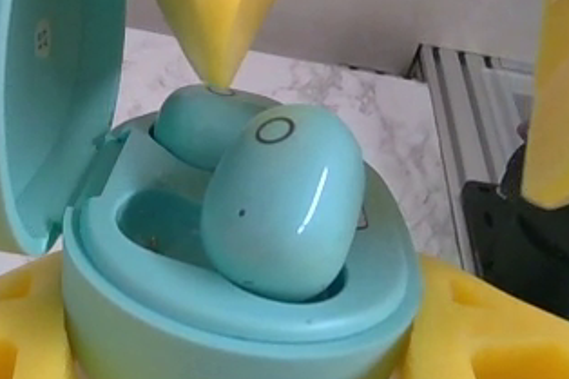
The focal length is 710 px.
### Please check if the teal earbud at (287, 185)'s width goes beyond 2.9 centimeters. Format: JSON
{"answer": false}

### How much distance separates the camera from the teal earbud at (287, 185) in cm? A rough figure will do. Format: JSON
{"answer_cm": 7}

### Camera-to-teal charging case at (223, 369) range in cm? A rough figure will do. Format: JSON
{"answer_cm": 6}

